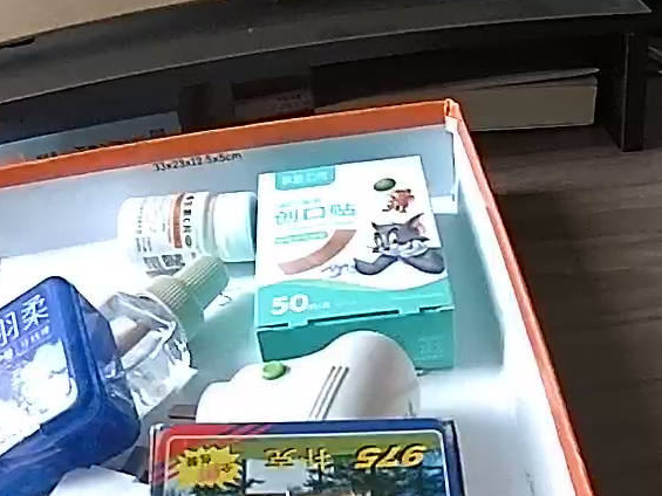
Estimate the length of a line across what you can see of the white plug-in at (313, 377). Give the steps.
True size ~ 5.9 cm
Edge pixels: (228, 380), (417, 375)
Apparent size = sqrt((417 - 228)**2 + (380 - 375)**2) = 189 px
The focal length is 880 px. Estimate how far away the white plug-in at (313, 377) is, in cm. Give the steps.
Distance = focal length * true size / apparent size = 880 * 5.9 / 189 = 27.5 cm
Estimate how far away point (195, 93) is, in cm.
44.1
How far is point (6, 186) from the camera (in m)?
0.383
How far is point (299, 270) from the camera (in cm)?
31.7
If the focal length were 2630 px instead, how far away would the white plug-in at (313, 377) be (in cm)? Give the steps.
Distance = focal length * true size / apparent size = 2630 * 5.9 / 189 = 82.1 cm
